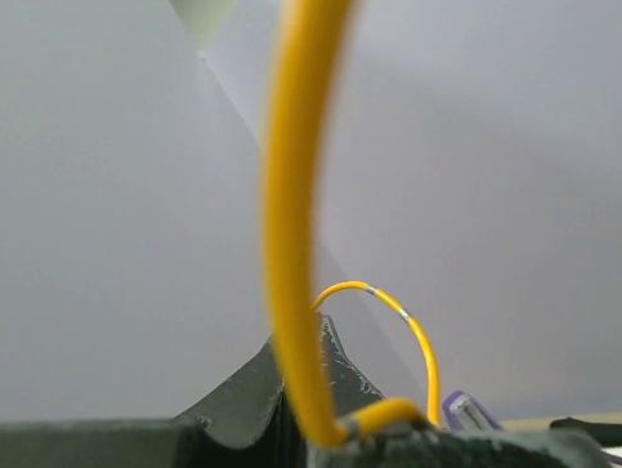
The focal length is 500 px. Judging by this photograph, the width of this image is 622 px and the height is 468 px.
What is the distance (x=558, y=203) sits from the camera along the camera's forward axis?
72.7 cm

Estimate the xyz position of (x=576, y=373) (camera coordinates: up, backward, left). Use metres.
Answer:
(-0.239, -0.832, -0.456)

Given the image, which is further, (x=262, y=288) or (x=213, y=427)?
(x=262, y=288)

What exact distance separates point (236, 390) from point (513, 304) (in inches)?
33.39

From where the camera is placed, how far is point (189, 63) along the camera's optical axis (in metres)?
0.957

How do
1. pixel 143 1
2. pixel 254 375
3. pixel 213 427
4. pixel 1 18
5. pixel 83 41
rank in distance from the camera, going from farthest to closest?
1. pixel 143 1
2. pixel 83 41
3. pixel 1 18
4. pixel 254 375
5. pixel 213 427

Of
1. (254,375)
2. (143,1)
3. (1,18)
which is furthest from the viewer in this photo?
(143,1)

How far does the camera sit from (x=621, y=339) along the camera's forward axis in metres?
0.759

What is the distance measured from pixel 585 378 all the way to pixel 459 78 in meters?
0.546

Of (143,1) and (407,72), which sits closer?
(407,72)

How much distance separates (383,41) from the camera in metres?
0.783

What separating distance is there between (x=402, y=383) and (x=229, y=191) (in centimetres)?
53.5

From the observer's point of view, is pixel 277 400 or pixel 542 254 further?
pixel 542 254

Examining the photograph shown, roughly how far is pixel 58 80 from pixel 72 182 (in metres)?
0.166

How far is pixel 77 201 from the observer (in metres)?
0.744

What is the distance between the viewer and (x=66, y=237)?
717 mm

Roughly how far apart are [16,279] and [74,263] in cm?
7.4

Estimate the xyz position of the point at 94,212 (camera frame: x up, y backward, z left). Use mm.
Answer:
(32, -754, 318)

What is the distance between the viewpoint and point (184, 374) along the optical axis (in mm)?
758

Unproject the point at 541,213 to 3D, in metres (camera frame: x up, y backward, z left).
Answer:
(0.031, -0.749, -0.352)

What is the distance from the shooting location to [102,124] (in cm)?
80.6

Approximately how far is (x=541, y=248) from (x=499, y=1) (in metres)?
0.369

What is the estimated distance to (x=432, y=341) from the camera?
39.26 inches
